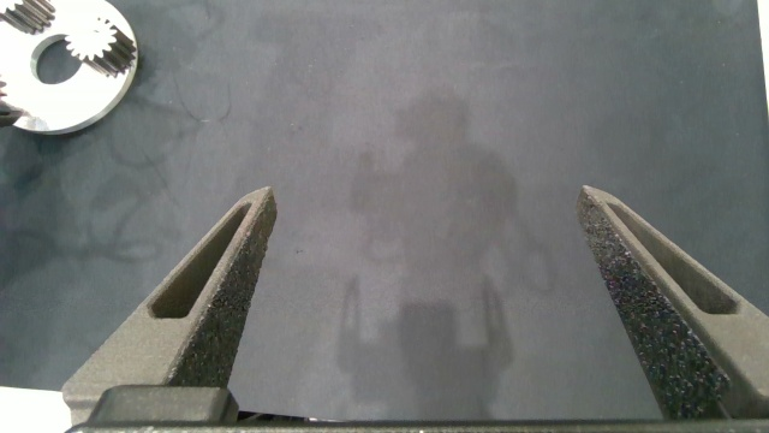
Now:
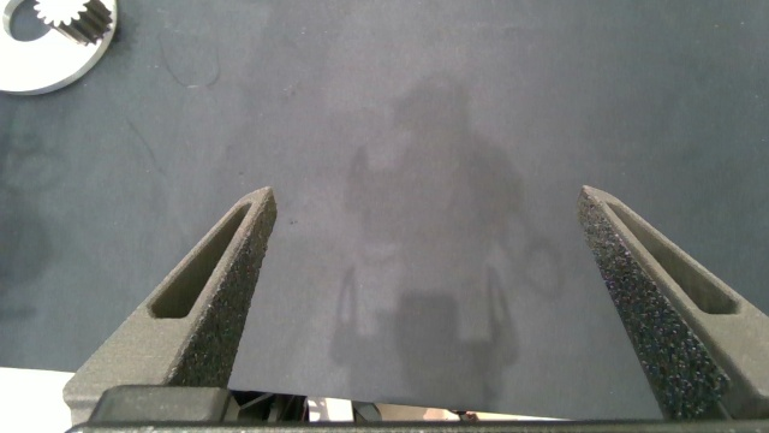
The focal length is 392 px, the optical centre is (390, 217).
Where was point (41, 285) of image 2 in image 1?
[60, 310]
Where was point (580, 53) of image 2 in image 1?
[572, 91]
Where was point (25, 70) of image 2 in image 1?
[51, 106]
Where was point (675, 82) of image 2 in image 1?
[662, 118]
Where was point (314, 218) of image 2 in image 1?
[319, 247]
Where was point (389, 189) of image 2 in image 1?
[391, 220]
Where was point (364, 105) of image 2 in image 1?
[367, 139]
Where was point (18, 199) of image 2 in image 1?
[40, 227]
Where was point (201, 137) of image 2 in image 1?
[212, 169]
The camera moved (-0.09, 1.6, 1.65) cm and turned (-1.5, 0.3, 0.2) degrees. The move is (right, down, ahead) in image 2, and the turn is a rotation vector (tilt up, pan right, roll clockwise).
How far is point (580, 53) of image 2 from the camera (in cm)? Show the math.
Same point in image 1: (572, 91)
Lens distortion: small
Corrected for the turn = (572, 91) rotated by (1.5, -0.3, -0.2) degrees = (571, 79)
Shift in y = 79 - 53 = 26 px
Pixels from centre = 79 - 217 = -138 px
Depth = (focal length × move down - pixels from centre × move ahead) / shift = (392 × 1.6 - (-138) × 1.65) / 26 = (627.2 - (-227.7)) / 26 = 854.9 / 26 = 32.9 cm
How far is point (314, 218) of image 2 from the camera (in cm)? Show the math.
Same point in image 1: (319, 247)
Lens distortion: small
Corrected for the turn = (319, 247) rotated by (1.5, -0.3, -0.2) degrees = (317, 237)
Shift in y = 237 - 218 = 19 px
Pixels from centre = 237 - 217 = 20 px
Depth = (focal length × move down - pixels from centre × move ahead) / shift = (392 × 1.6 - 20 × 1.65) / 19 = (627.2 - 33) / 19 = 594.2 / 19 = 31.3 cm
